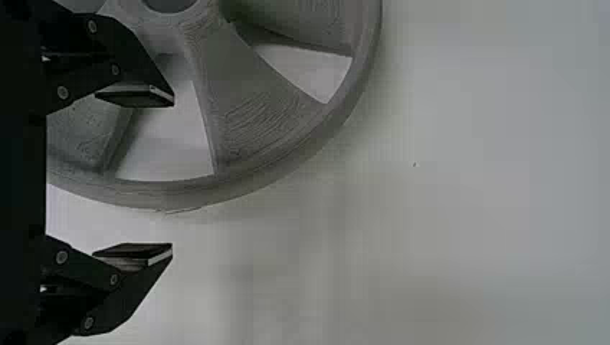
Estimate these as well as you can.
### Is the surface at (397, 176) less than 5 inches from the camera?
nope

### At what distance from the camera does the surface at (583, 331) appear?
roughly 226 millimeters

